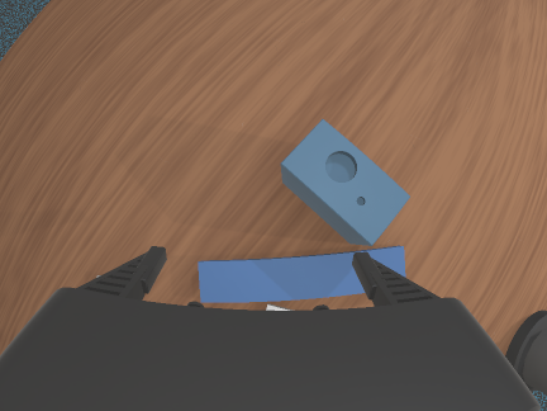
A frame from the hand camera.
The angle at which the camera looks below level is 83 deg.
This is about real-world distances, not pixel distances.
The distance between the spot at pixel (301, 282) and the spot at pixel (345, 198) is 8 cm.
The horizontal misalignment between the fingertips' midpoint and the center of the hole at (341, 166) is 7 cm.
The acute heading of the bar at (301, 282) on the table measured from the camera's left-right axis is 4 deg.
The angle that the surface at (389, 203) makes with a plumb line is 90 deg.
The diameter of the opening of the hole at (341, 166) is 2 cm.
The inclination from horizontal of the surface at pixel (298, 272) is 0 deg.
